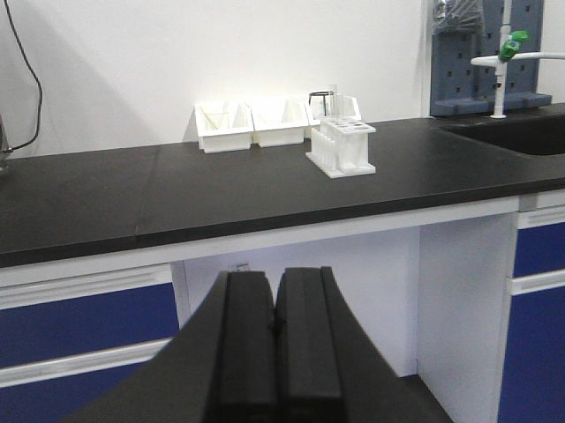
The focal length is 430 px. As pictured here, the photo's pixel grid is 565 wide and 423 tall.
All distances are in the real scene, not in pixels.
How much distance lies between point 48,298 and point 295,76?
986mm

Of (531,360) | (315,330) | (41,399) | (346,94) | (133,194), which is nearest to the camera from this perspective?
(315,330)

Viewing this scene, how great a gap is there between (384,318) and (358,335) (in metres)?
1.29

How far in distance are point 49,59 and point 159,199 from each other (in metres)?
0.70

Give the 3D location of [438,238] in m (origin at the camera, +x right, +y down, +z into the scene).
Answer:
(0.430, 0.117, 1.135)

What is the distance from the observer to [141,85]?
1.32m

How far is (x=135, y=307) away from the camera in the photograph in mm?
746

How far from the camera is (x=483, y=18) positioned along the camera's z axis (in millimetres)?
1377

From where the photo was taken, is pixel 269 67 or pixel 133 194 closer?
pixel 133 194

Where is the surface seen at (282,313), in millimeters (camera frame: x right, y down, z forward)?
(2, 27, 96)

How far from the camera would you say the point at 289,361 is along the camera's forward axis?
0.08 metres

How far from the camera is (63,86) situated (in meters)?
1.28

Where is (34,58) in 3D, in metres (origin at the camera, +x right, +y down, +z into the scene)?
(-0.674, -0.384, 1.245)

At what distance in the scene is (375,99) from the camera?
148.0cm

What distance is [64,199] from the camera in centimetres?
89.5

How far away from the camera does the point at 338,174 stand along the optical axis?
0.91 m

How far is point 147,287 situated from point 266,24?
924mm

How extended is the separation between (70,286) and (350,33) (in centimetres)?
111.4

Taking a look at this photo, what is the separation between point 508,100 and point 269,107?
0.80 m

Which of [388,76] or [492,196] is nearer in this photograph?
[492,196]

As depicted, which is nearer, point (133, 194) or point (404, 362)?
point (133, 194)

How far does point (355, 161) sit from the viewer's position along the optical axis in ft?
3.08

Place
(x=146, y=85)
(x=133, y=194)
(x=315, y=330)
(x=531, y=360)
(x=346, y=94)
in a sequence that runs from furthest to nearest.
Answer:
(x=346, y=94), (x=146, y=85), (x=531, y=360), (x=133, y=194), (x=315, y=330)
